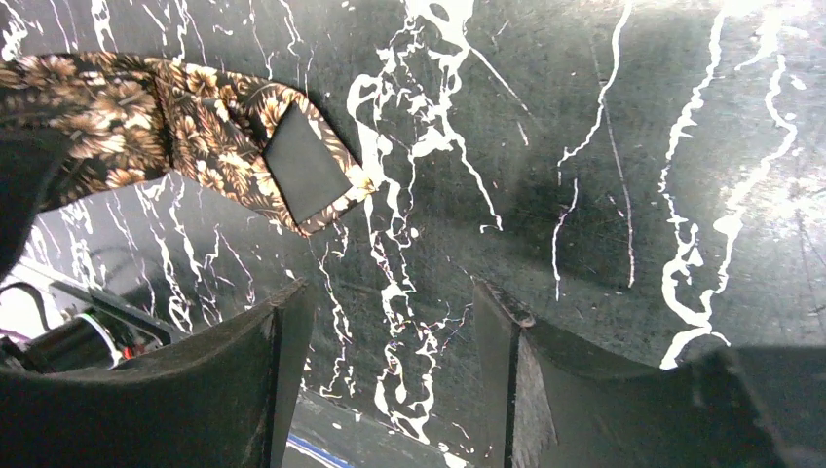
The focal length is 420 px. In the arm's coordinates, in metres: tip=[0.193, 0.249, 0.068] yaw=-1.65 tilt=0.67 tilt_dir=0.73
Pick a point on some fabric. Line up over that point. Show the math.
Fabric: at (153, 116)
Where the gripper would land: (455, 232)
Error right in the image ~ -0.176 m
Error up in the image ~ 0.042 m
Image right, in the arm's axes = (cos(yaw), sin(yaw)) = (cos(-1.65), sin(-1.65)) = (-0.079, -0.997)
Image up, in the arm's axes = (-sin(yaw), cos(yaw)) = (0.997, -0.079)
Move = error right * image right + error up * image up = -0.176 * (-0.079, -0.997) + 0.042 * (0.997, -0.079) = (0.056, 0.172) m
Target = tip + move = (0.193, 0.249) + (0.056, 0.172) = (0.249, 0.421) m
Distance to move = sqrt(0.056**2 + 0.172**2) = 0.181 m
Lined up to begin with (within 0.02 m)? 0.181 >= 0.02, so no
